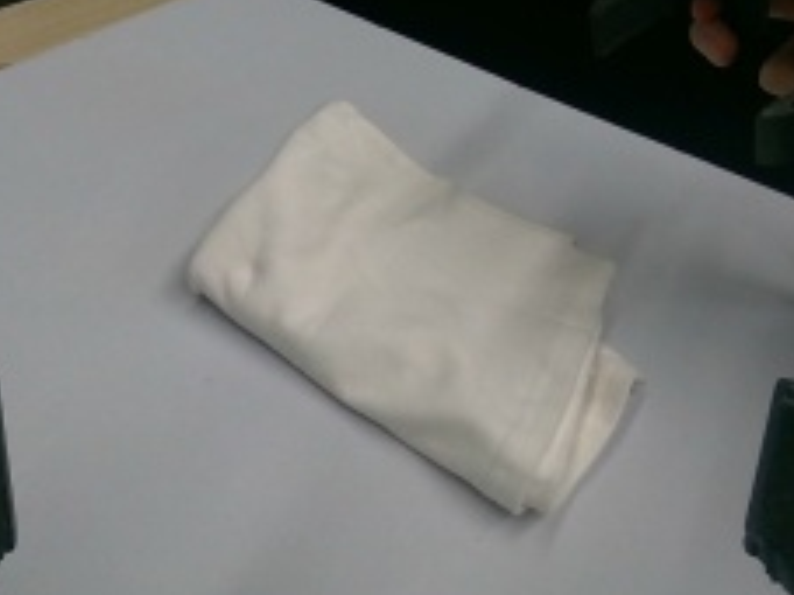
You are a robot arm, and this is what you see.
Estimate the distance between the camera and the cloth.
Answer:
That's 34.5 cm.
Does the width of the cloth exceed 30 cm?
Answer:
no
